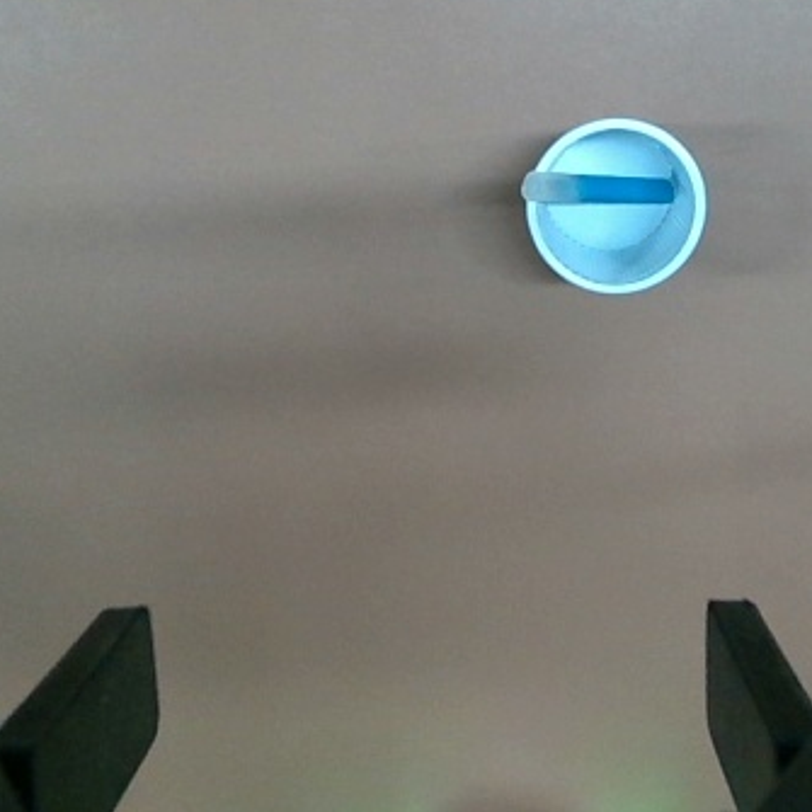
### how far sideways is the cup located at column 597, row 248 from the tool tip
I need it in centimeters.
right: 7.9 centimeters

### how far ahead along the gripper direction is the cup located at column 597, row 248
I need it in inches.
approx. 16.4 inches

